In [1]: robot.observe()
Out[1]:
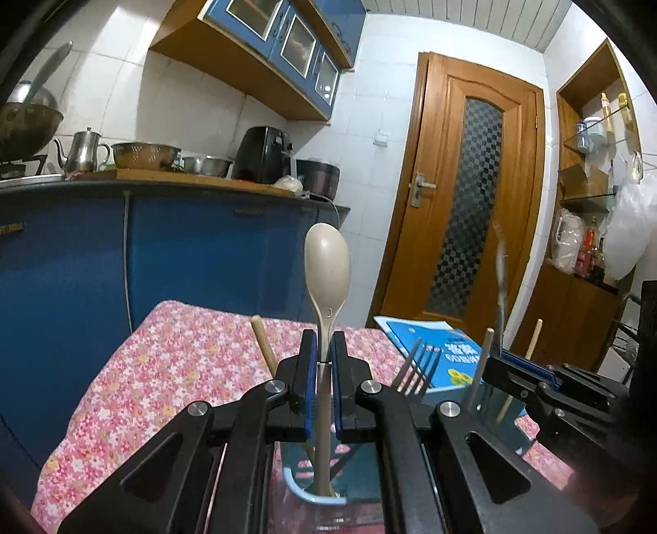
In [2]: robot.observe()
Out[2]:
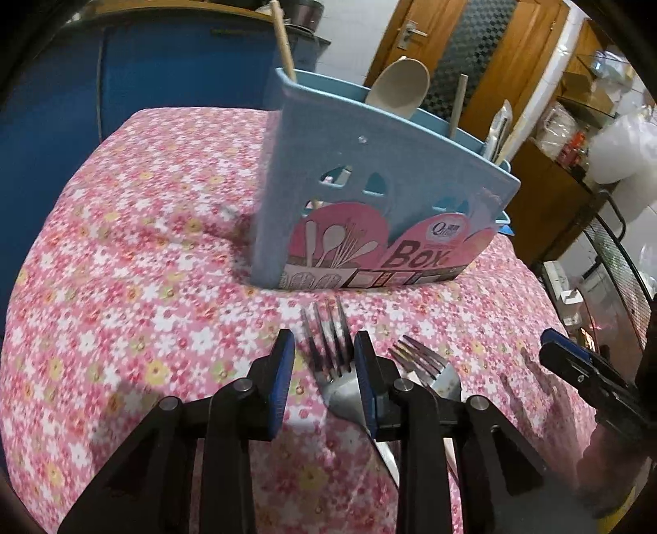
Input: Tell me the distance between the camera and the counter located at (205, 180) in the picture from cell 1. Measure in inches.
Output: approx. 17.9 inches
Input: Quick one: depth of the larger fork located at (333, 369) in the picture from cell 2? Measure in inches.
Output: approx. 4.8 inches
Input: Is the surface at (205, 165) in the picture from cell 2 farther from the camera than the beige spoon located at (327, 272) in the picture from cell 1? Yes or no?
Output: yes
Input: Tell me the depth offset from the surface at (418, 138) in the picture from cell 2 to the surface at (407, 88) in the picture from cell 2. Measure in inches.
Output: approx. 0.9 inches
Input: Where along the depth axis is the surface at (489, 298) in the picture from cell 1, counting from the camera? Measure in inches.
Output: approx. 48.7 inches
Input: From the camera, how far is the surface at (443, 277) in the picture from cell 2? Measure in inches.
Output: approx. 7.9 inches
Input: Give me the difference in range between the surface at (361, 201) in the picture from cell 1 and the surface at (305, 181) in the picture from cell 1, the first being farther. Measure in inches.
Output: approx. 7.8 inches
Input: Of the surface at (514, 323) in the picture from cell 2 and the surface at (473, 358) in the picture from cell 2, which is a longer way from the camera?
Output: the surface at (514, 323) in the picture from cell 2
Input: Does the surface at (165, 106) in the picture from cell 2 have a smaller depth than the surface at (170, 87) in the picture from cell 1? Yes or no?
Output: yes
